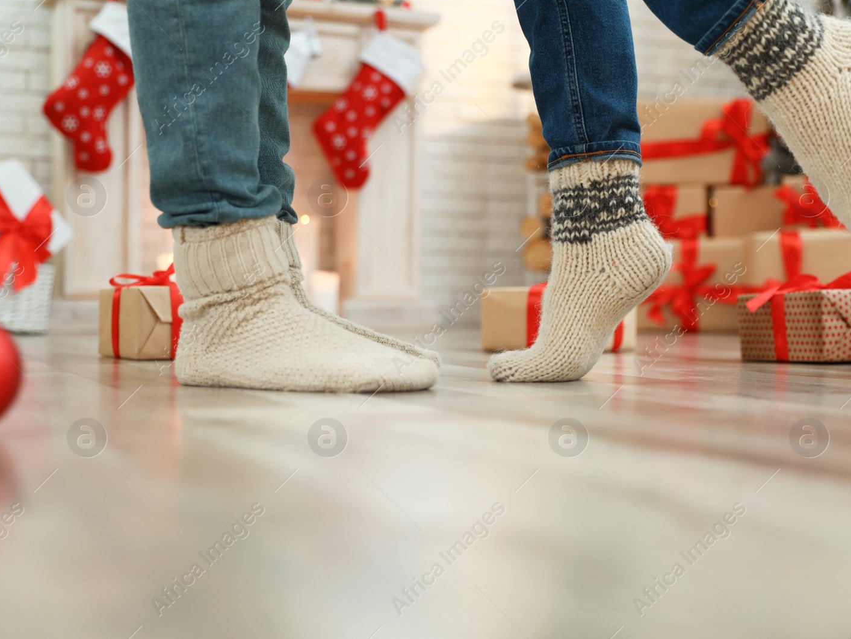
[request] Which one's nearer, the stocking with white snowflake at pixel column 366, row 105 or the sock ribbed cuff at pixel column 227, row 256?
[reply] the sock ribbed cuff
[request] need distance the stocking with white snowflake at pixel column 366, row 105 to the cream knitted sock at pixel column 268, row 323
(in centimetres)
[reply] roughly 177.8 cm
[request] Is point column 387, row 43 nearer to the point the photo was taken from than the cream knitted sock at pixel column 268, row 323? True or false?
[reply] false
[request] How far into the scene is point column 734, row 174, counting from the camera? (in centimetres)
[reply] roughly 282.2 cm
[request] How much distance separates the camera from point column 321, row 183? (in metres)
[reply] roughly 3.229 m
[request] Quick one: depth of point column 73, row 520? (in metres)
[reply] roughly 0.954 m
